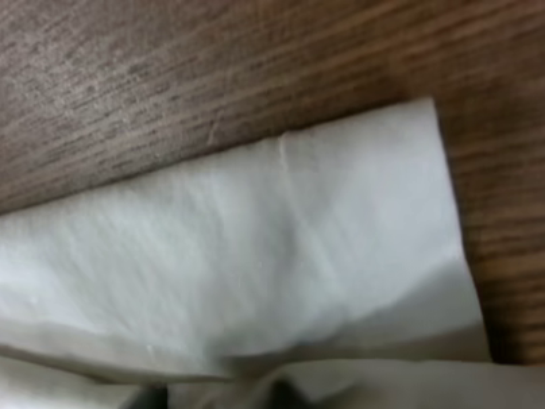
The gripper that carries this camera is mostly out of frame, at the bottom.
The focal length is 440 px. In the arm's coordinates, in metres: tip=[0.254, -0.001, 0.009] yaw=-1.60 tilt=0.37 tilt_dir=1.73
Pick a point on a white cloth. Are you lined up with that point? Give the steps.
White cloth: at (267, 257)
Going straight down, the gripper lands at: (238, 362)
Error right in the image ≈ 0.005 m
Error up in the image ≈ 0.029 m
Image right, in the arm's axes = (cos(yaw), sin(yaw)) = (cos(-1.60), sin(-1.60)) = (-0.029, -1.000)
Image up, in the arm's axes = (-sin(yaw), cos(yaw)) = (1.000, -0.029)
Move = error right × image right + error up × image up = 0.005 × (-0.029, -1.000) + 0.029 × (1.000, -0.029) = (0.029, -0.006) m
New position = tip + move = (0.254, -0.001) + (0.029, -0.006) = (0.283, -0.007) m
Distance to move = √(0.029² + (-0.006)²) = 0.030 m
Lined up (within 0.02 m)? 0.030 ≥ 0.02, so no
